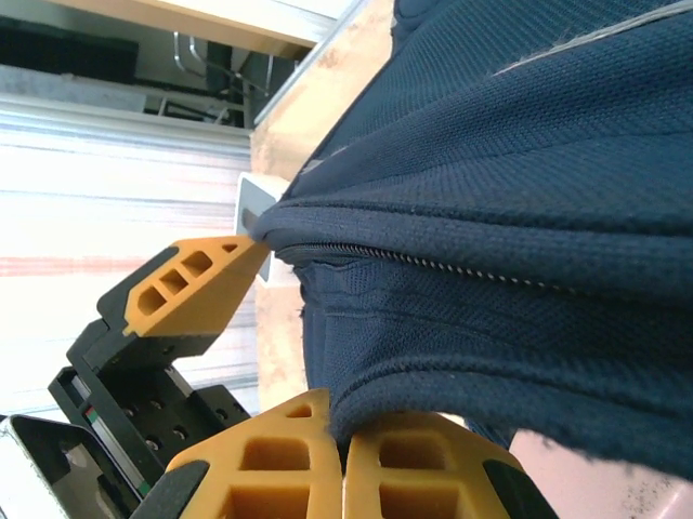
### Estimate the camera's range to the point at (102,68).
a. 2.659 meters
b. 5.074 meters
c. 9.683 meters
a.

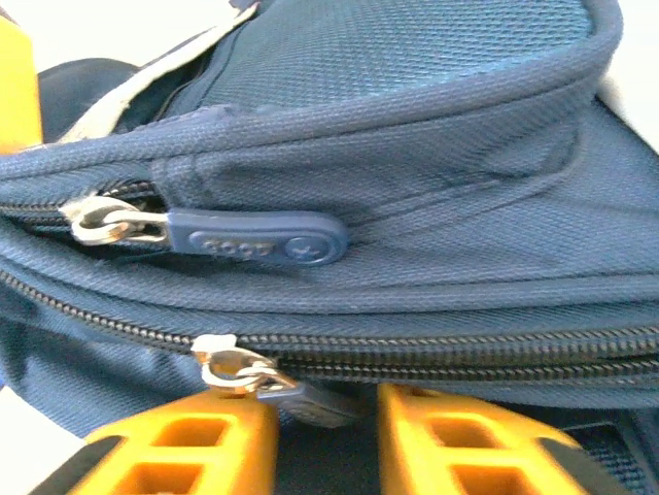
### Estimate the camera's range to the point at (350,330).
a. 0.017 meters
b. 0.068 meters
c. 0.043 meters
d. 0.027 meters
b.

